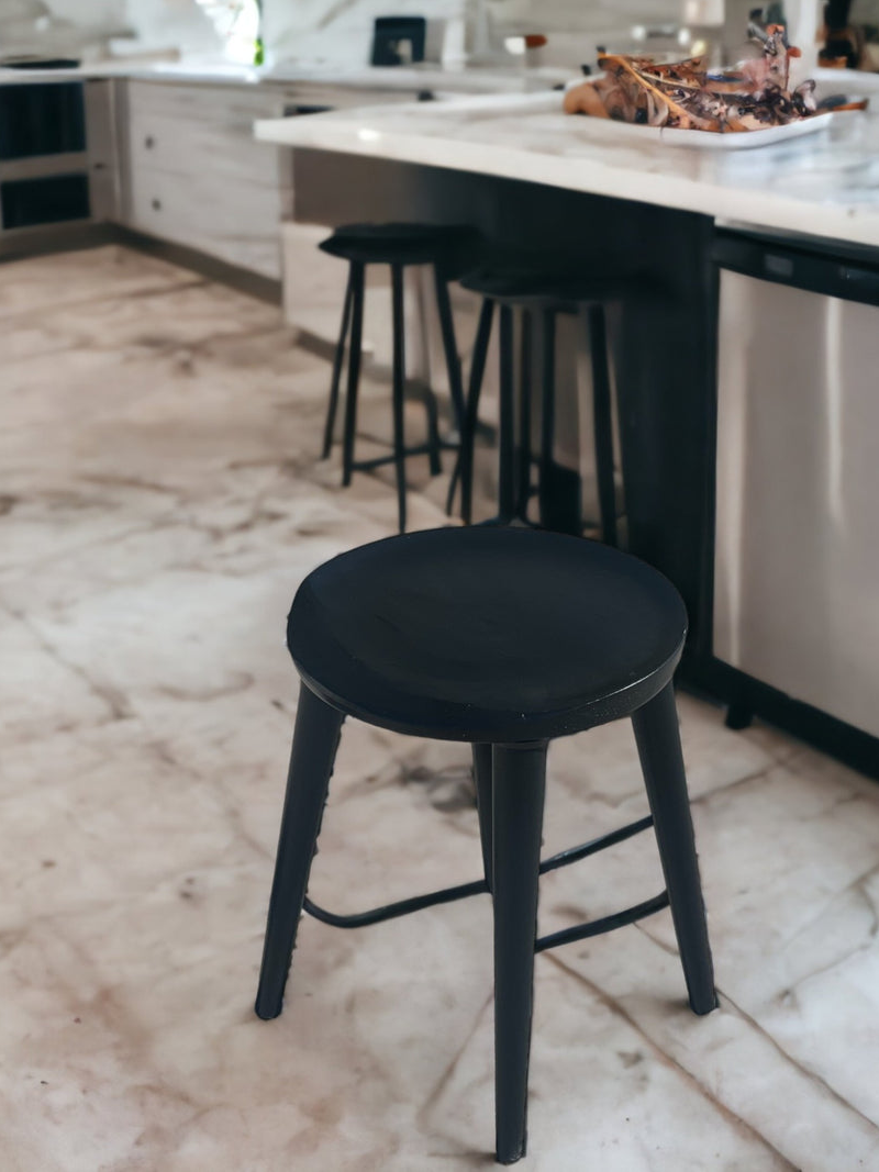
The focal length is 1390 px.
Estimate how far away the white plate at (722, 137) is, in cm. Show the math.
Opposite edges: (617, 131), (831, 121)
Physical size ≈ 38.1 cm
Size in the image = sqrt((831 - 617)^2 + (131 - 121)^2) = 214 px
Depth = focal length * physical size / size in the image = 1390 * 38.1 / 214 = 247.5 cm
